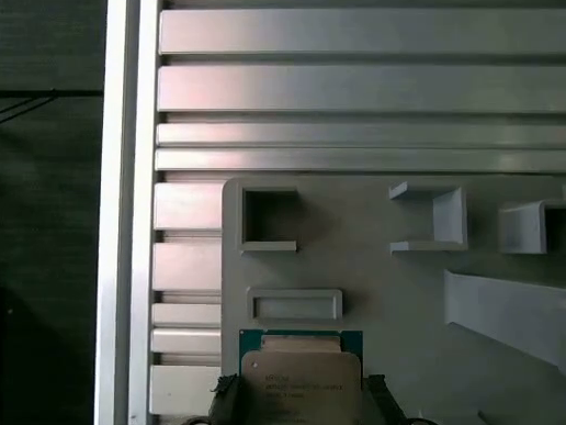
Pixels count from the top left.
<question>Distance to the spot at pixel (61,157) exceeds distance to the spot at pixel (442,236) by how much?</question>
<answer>89.8 centimetres.</answer>
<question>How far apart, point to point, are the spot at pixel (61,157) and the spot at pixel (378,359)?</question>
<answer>It comes to 113.2 centimetres.</answer>
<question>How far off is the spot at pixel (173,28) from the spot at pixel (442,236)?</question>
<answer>Roughly 22.4 centimetres.</answer>
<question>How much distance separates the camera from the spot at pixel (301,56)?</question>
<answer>It's about 29.6 centimetres away.</answer>
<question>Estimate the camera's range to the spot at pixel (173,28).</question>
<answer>Estimated at 29.7 centimetres.</answer>
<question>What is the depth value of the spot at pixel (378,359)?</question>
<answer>It's roughly 27.1 centimetres from the lens.</answer>
